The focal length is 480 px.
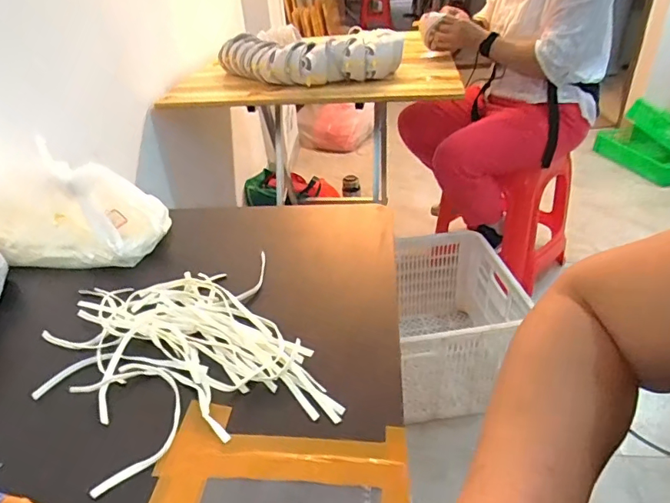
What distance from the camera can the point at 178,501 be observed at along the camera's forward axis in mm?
379

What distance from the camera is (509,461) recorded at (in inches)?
10.31

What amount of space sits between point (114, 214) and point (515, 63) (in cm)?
135.2

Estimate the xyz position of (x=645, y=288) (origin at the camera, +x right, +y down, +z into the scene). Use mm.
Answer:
(189, 23, 300)

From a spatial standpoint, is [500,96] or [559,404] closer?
[559,404]

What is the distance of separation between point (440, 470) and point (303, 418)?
894 mm

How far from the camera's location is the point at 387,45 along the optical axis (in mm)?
1283

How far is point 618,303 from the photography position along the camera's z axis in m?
0.31

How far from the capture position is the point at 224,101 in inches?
47.98

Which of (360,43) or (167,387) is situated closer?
(167,387)

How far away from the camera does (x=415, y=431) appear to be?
1.26m

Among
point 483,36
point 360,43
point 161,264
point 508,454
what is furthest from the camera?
point 483,36

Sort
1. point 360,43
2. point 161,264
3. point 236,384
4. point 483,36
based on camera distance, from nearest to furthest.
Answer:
point 236,384
point 161,264
point 360,43
point 483,36

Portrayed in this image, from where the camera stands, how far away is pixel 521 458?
263 millimetres

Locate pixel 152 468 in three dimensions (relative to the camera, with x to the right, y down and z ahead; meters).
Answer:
(-0.156, 0.184, 0.409)

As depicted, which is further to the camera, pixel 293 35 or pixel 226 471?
pixel 293 35

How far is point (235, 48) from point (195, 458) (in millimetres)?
1229

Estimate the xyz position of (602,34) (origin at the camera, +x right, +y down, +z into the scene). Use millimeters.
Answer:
(779, -632, 1428)

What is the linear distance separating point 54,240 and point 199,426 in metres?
0.41

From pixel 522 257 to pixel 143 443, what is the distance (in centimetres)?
152.7

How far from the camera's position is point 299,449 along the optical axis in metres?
0.41

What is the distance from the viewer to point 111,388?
1.572ft

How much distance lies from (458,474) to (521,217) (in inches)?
35.56
